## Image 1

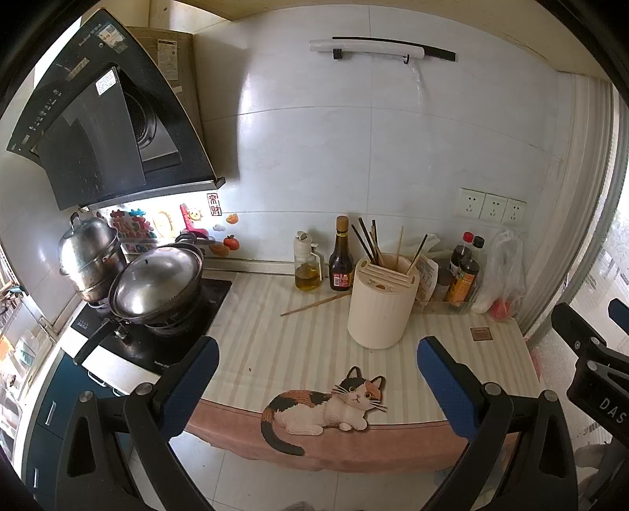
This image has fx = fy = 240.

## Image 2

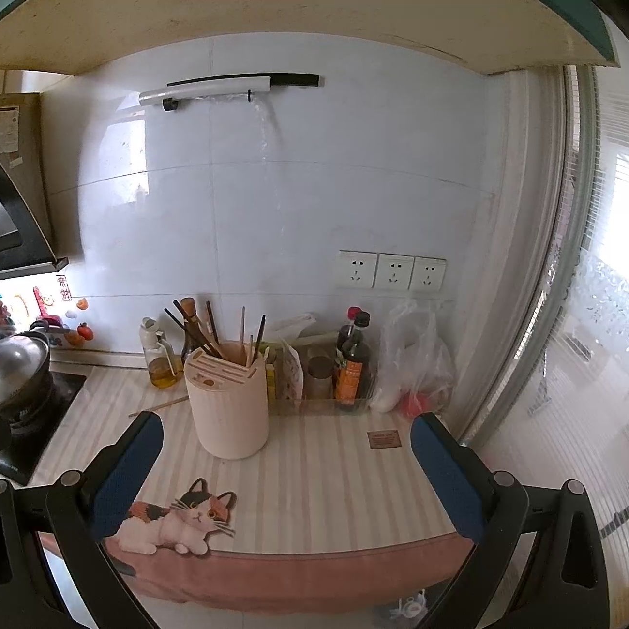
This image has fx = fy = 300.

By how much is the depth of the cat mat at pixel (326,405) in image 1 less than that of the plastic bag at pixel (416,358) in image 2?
12.3 centimetres
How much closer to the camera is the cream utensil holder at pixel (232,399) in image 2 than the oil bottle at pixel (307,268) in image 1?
23.7 centimetres
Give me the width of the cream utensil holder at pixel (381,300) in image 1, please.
14.5 centimetres
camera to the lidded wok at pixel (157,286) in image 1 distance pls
58.9 centimetres
